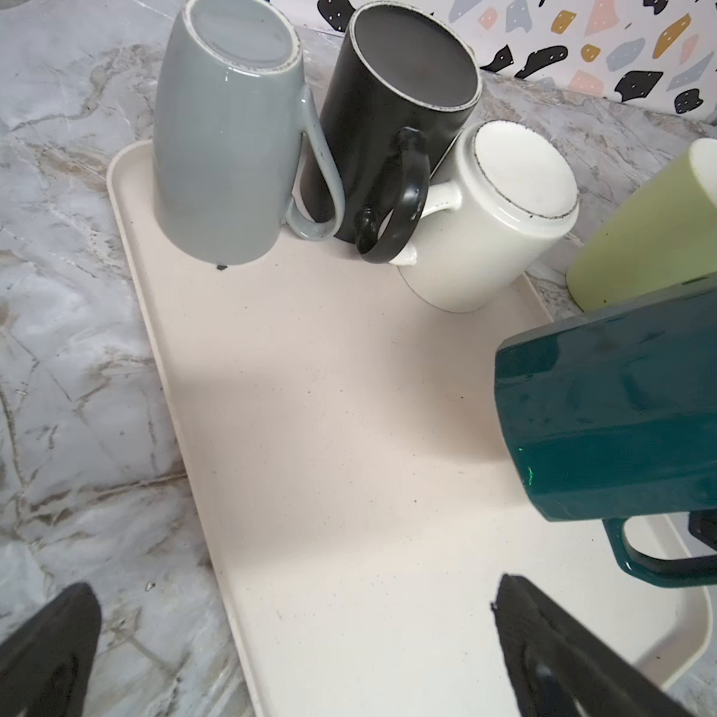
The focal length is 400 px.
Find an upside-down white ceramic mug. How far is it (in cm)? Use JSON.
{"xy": [490, 210], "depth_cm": 21.2}
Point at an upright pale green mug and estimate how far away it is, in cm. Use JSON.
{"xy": [685, 222], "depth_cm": 24.3}
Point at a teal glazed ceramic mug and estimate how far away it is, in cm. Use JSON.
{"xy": [691, 398], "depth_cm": 13.0}
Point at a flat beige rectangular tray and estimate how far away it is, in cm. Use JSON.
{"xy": [323, 434], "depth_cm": 22.3}
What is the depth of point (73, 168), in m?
0.25
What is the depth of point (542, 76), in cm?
47.1
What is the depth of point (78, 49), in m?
0.28
